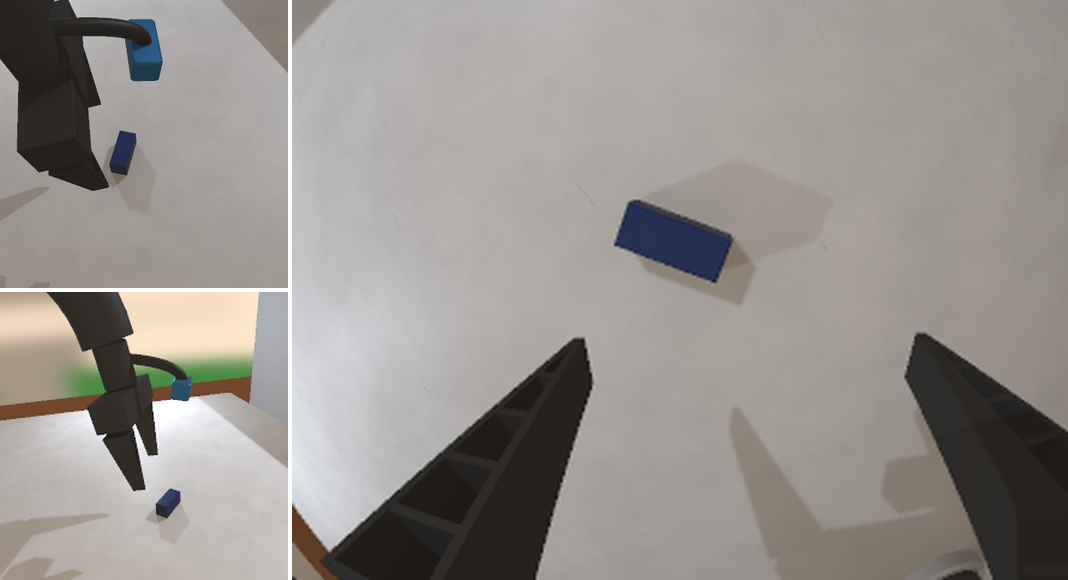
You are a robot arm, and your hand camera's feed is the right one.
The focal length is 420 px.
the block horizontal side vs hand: Left
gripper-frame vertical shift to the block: 13 millimeters up
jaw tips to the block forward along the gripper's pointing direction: 75 millimeters
